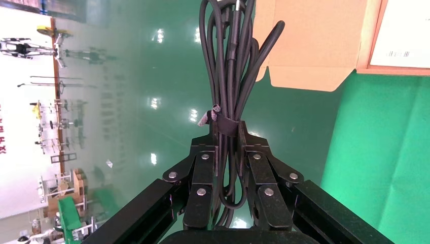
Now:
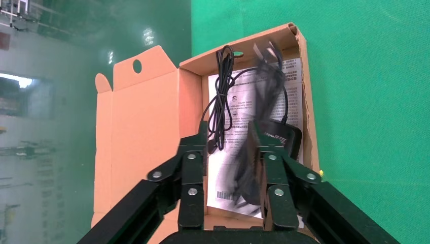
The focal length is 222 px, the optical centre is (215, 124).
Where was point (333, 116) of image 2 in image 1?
out of view
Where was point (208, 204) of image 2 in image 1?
[374, 61]
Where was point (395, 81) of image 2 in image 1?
out of view
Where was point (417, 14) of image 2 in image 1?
out of view
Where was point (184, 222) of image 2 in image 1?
on the gripper
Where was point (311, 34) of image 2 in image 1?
out of view
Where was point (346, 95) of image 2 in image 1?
out of view
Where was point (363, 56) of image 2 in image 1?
out of view
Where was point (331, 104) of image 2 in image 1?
out of view
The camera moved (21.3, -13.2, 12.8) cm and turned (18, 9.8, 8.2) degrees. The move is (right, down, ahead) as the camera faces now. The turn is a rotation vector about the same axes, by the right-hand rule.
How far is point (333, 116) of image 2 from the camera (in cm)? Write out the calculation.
In image 1: out of view, so can't triangulate
Estimated depth: about 23.9 cm
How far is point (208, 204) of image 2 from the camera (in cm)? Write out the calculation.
In image 1: (374, 61)
Lens distortion: small
Without the rotation = (374, 61) rotated by (-18, -9.8, -8.2) degrees = (312, 118)
Disparity in x = 312 - 208 = 104 px
Pixels from centre = 312 - 215 = 97 px
Depth = (focal length * move right - pixels from centre * move ahead) / disparity = (222 * 21.3 - 97 * 12.8) / 104 = (4728.6 - 1241.6) / 104 = 3487 / 104 = 33.5 cm
